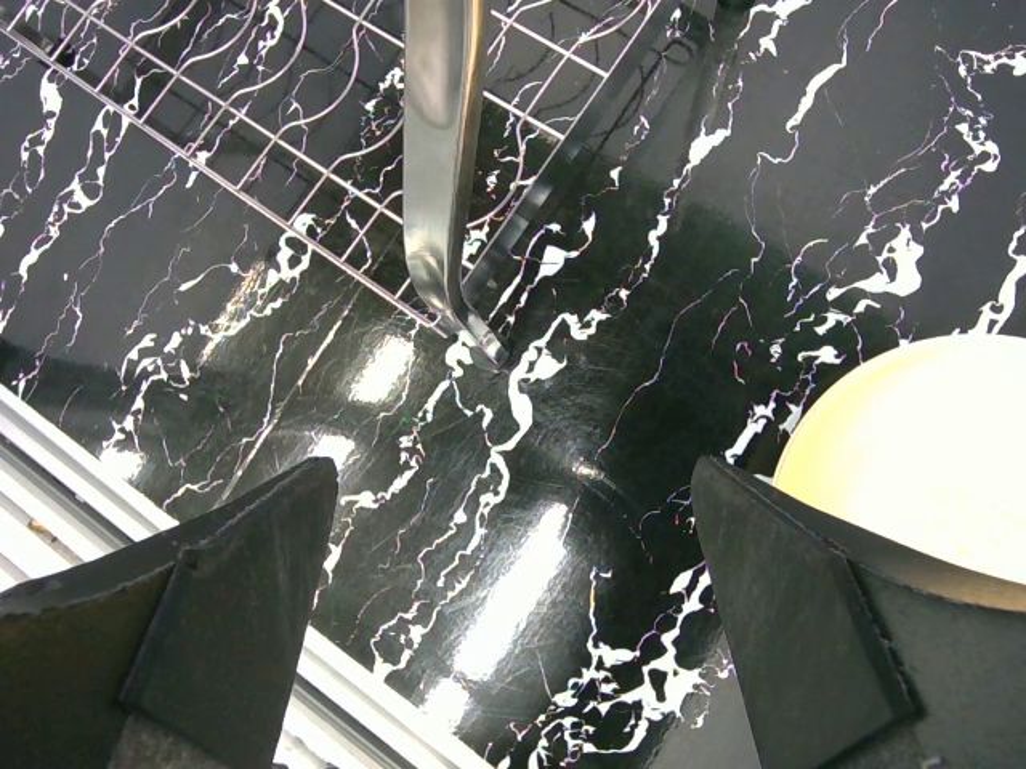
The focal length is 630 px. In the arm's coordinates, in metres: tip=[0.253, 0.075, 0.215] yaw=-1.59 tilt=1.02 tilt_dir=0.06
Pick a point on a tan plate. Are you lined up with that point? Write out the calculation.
Tan plate: at (909, 449)
Going straight down, the gripper lands at: (563, 480)
Gap right in the image ≈ 0.177 m
Gap up in the image ≈ 0.013 m
Image right, in the arm's axes = (cos(yaw), sin(yaw)) = (cos(-1.59), sin(-1.59)) = (-0.019, -1.000)
Image up, in the arm's axes = (-sin(yaw), cos(yaw)) = (1.000, -0.019)
Move = gap right × image right + gap up × image up = 0.177 × (-0.019, -1.000) + 0.013 × (1.000, -0.019) = (0.010, -0.177) m
Target = tip + move = (0.253, 0.075) + (0.010, -0.177) = (0.263, -0.102) m
Length of the move = √(0.010² + (-0.177)²) = 0.177 m
Lined up (within 0.02 m)? 0.177 ≥ 0.02, so no
